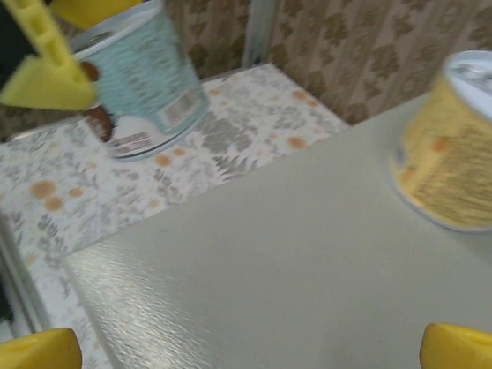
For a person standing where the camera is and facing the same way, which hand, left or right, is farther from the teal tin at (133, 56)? right
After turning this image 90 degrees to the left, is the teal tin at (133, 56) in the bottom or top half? bottom
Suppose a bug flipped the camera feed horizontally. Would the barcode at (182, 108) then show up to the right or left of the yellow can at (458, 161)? right
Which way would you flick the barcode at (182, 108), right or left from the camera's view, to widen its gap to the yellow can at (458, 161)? left
